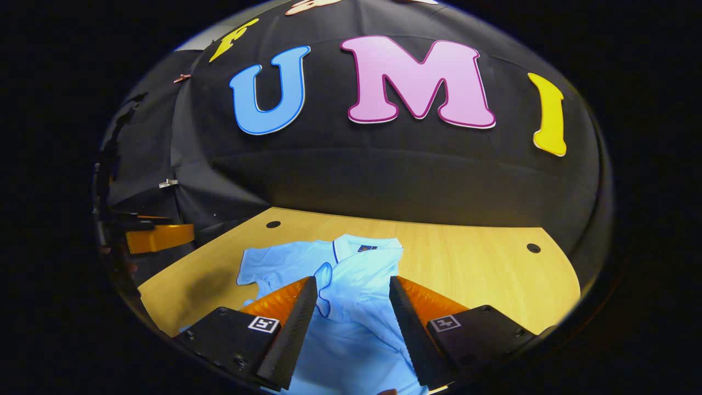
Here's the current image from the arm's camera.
Query: Is the point at (224, 108) less than 200 millimetres out from the lens?
[A] Yes
[B] No
Result: B
Query: what is distance of the point at (366, 255) to the camera
[A] 374 millimetres
[B] 85 millimetres
[C] 178 millimetres
Result: A
Query: How far off is the point at (238, 101) from whoever took this picture?
[A] 1412 millimetres
[B] 734 millimetres
[C] 382 millimetres
[D] 199 millimetres
Result: C
